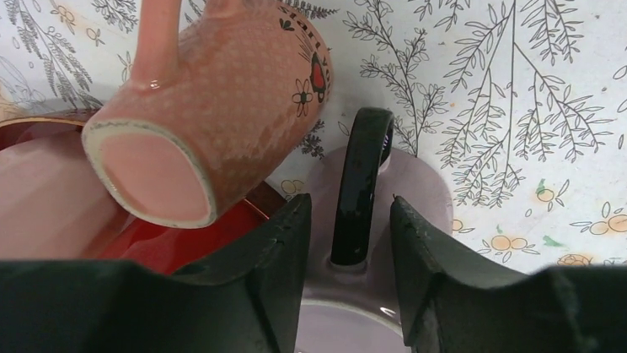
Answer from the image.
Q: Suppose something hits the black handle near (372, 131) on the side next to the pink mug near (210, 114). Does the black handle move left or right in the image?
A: right
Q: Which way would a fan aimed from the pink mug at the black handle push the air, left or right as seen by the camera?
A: right
